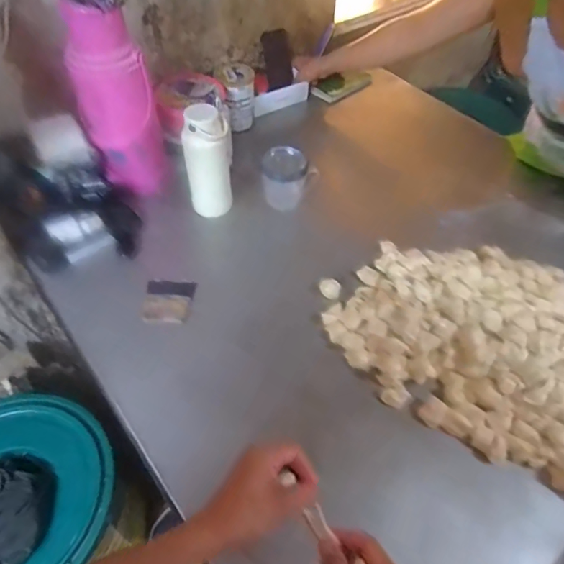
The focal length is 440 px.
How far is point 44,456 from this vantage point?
913mm

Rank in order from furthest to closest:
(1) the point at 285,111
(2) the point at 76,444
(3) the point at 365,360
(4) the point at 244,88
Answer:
(1) the point at 285,111, (4) the point at 244,88, (2) the point at 76,444, (3) the point at 365,360

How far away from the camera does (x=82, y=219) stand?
0.89 metres

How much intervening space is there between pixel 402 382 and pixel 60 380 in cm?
83.0

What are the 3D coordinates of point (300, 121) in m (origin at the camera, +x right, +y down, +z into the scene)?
(0.052, -0.452, 1.223)

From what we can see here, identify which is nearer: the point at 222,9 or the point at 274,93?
the point at 222,9

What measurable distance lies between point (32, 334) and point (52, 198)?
1.100 ft

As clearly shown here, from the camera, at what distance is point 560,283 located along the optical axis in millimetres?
780

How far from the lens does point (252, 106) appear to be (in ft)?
3.65

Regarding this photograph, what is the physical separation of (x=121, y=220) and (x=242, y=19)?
0.59m

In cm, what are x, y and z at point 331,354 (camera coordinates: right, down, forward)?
(8.7, 12.6, 75.8)

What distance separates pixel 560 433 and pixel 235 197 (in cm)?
78.0

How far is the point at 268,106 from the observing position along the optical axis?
114.2 centimetres

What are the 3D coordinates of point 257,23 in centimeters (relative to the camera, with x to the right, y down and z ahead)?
(-6.3, -65.5, 110.1)

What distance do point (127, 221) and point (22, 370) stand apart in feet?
1.44

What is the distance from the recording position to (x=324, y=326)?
78.3 cm

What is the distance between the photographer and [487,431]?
65.9 centimetres

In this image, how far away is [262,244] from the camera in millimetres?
1000

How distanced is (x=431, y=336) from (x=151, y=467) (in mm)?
489

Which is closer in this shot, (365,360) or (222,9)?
(365,360)

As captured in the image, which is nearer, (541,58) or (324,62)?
(541,58)

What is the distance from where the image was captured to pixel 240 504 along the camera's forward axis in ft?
1.38

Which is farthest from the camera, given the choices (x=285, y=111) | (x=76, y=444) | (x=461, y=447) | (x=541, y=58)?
(x=285, y=111)
